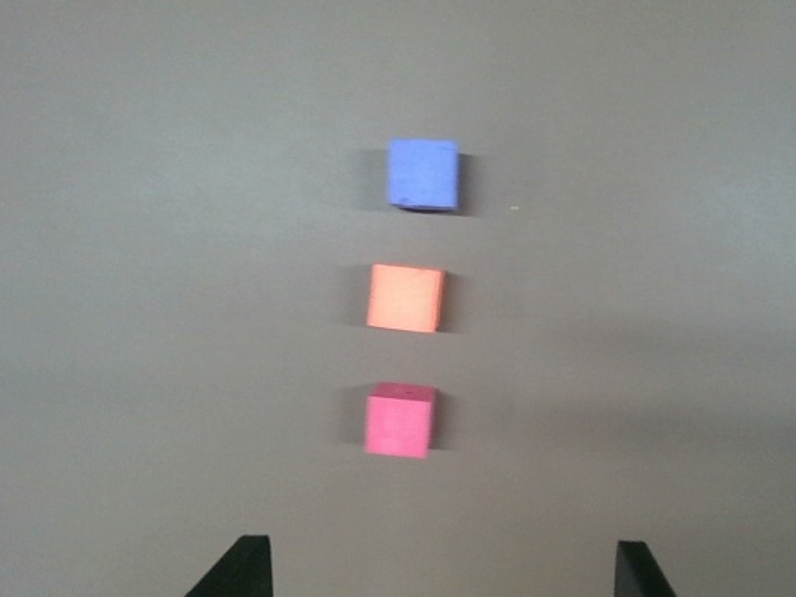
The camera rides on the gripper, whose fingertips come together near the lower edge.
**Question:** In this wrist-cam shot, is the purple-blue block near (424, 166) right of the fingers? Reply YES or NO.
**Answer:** NO

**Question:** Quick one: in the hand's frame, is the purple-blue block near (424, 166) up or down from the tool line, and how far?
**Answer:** 19.9cm up

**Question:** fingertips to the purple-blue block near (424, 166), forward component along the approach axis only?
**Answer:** 38.7cm

